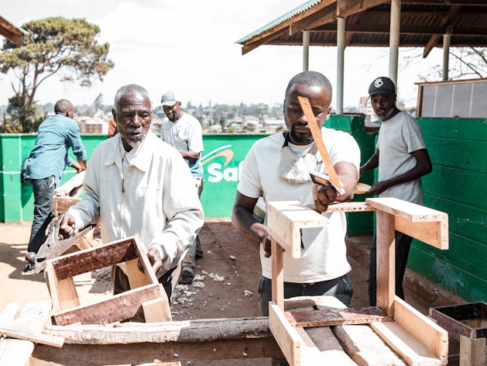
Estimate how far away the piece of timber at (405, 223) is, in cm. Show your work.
Edge pixels: (366, 201), (448, 225)
True size ≈ 27.8 cm
Size in pixels = √((448 - 366)² + (225 - 201)²) = 85 px
Focal length ≈ 550 px
Distance from the camera = focal length · true size / size in pixels = 550 · 27.8 / 85 = 179.9 cm
